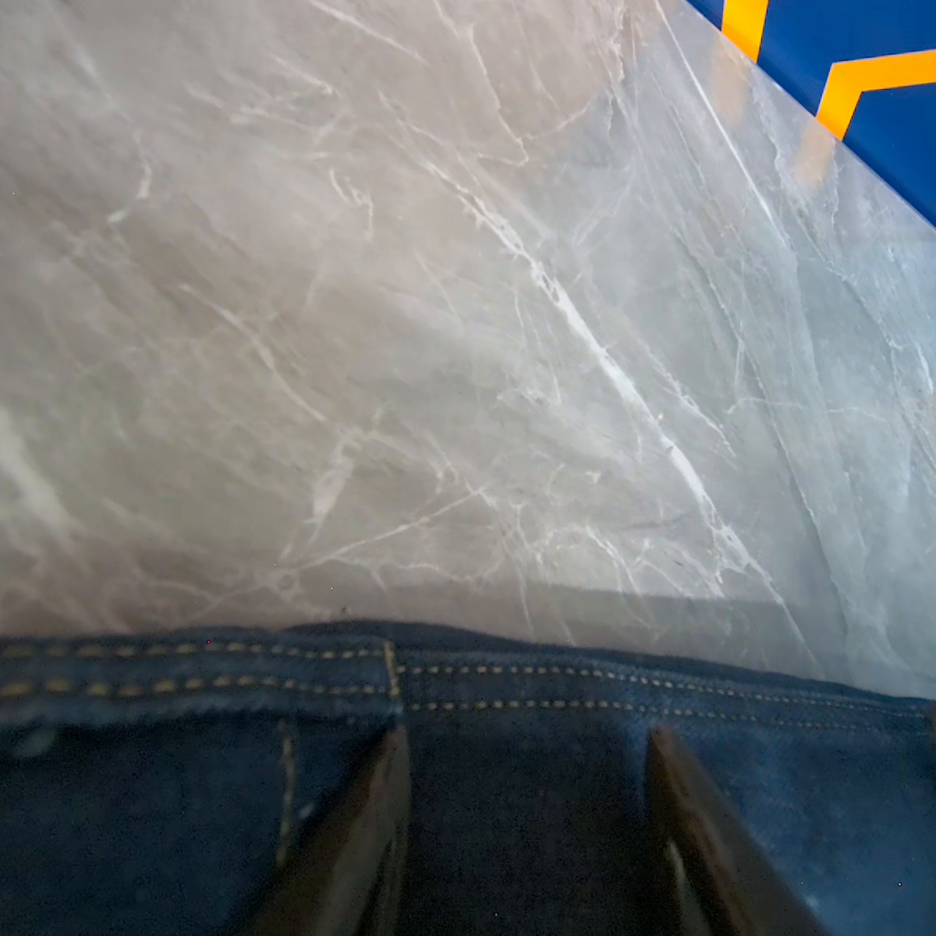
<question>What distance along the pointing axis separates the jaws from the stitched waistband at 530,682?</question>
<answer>Around 11 millimeters forward.</answer>
